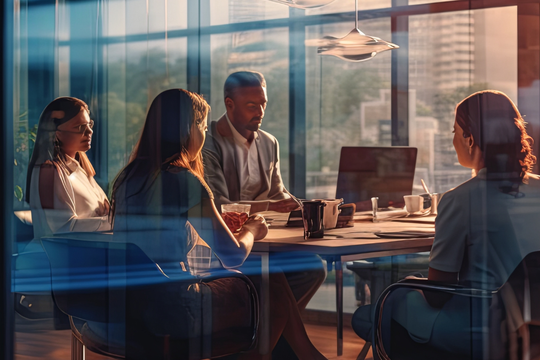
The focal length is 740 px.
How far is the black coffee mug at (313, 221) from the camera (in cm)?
253.3
